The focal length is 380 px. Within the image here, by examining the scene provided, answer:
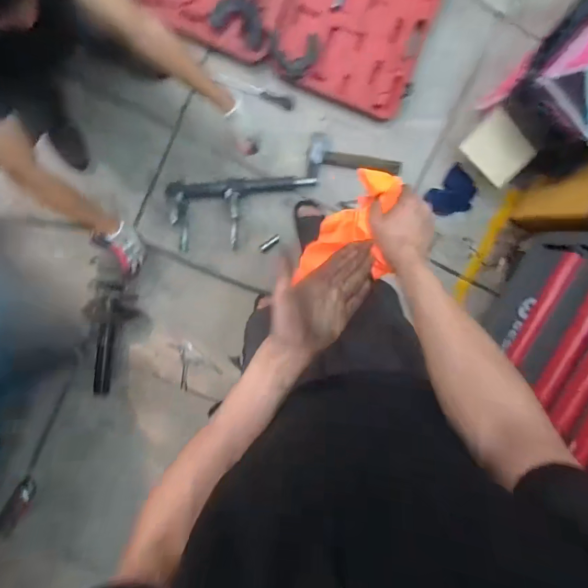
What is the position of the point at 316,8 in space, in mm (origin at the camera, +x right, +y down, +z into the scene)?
(72, -898, 1185)

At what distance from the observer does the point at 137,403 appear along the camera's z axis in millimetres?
1411

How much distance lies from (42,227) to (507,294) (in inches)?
62.90

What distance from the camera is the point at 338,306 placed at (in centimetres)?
45.0

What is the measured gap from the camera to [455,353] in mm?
399

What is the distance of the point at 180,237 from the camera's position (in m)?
1.299

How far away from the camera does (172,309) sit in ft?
4.414

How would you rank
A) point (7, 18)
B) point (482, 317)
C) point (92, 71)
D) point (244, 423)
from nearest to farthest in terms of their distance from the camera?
point (244, 423)
point (7, 18)
point (92, 71)
point (482, 317)

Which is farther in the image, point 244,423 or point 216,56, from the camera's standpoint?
point 216,56

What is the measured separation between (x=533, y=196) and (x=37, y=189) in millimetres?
1507

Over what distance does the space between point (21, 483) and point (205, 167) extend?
1400mm

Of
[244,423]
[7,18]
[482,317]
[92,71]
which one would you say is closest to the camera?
[244,423]

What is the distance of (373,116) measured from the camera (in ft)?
4.362

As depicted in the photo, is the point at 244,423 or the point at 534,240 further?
the point at 534,240

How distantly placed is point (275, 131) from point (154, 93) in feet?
1.383

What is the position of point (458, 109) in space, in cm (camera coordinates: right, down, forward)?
(55.7, -62.6, 127.5)

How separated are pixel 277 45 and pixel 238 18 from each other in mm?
137

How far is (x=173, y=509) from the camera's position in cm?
35.9

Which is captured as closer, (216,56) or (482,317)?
(216,56)

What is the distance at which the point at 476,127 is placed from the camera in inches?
49.83

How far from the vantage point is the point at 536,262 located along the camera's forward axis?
1242 mm

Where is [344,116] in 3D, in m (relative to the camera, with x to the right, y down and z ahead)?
(0.180, -0.630, 1.339)

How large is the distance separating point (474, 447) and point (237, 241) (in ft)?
3.537
